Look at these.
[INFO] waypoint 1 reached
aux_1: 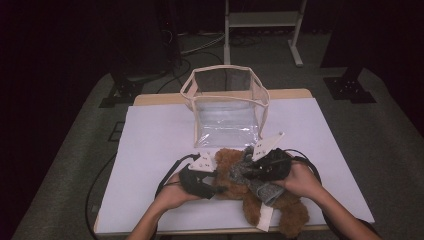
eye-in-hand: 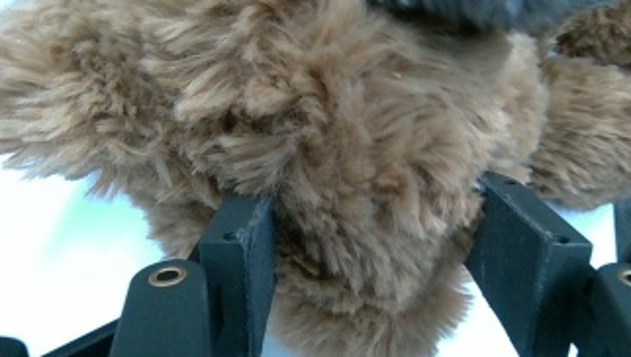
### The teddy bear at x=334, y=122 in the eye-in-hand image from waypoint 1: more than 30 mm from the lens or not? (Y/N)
Y

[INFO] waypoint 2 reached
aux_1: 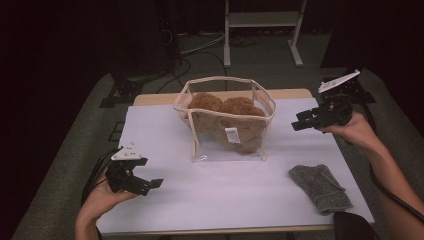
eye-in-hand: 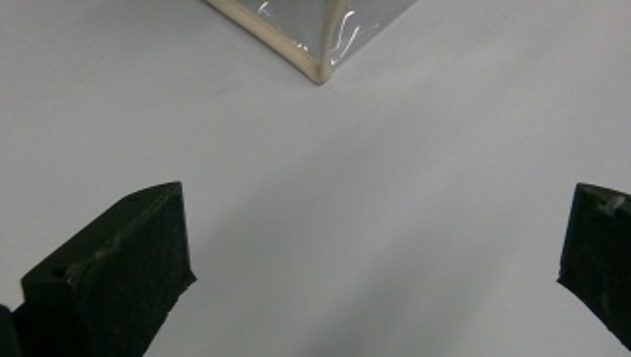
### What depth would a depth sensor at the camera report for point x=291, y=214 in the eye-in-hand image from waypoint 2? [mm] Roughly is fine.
The depth is 218 mm.

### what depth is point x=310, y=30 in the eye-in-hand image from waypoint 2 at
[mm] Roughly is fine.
That's 272 mm.

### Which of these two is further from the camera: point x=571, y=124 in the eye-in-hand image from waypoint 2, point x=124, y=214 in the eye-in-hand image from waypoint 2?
Point x=571, y=124 in the eye-in-hand image from waypoint 2 lies farther out.

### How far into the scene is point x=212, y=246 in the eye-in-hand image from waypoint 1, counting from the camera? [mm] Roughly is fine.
Roughly 71 mm.

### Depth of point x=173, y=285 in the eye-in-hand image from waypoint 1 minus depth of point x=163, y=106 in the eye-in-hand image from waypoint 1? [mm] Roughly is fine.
My estimate is -28 mm.

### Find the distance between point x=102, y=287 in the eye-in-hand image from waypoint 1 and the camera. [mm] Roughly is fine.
It's roughly 165 mm from the lens.

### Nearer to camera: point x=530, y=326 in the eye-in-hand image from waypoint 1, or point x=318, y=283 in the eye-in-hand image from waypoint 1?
Point x=530, y=326 in the eye-in-hand image from waypoint 1.

